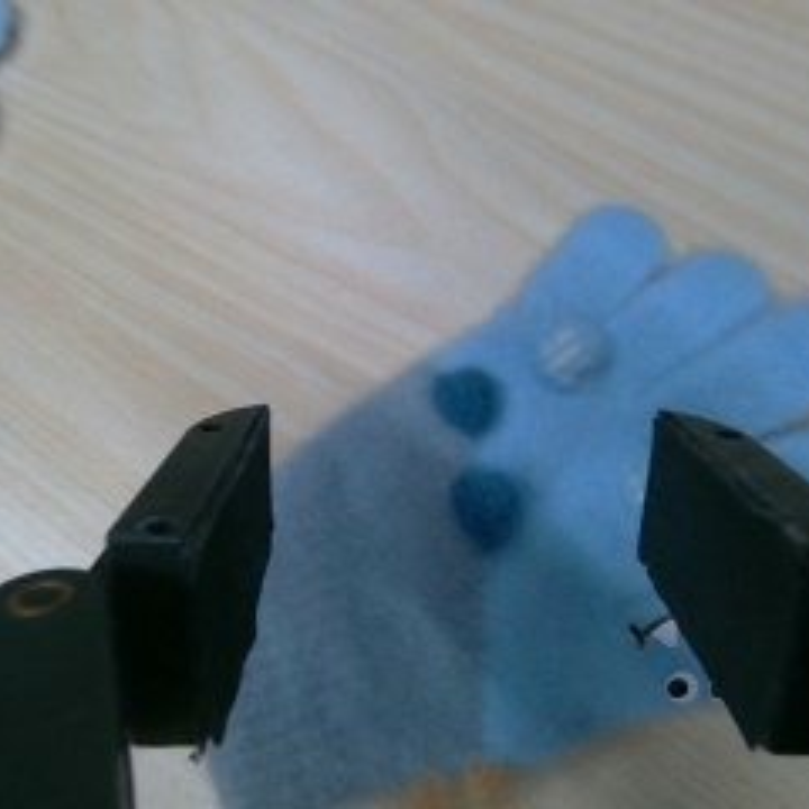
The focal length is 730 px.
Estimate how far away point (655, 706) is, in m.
0.12
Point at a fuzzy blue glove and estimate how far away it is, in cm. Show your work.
Pixel: (470, 645)
Endpoints: (391, 386), (658, 712)
Size in pixels = √((658 − 391)² + (712 − 386)²) = 421 px
True size ≈ 7.1 cm
Depth = focal length × true size / size in pixels = 730 × 7.1 / 421 = 12.3 cm
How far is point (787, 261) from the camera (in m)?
0.14
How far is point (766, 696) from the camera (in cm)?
7.0
